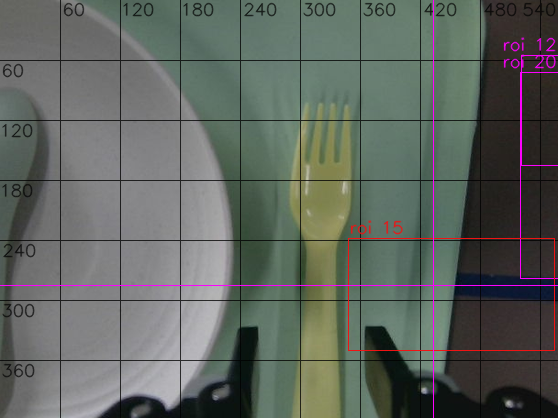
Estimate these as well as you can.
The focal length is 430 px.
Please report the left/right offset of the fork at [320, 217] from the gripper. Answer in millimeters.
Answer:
5 millimeters to the right.
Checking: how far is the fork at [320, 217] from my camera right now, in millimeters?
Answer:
Around 179 millimeters.
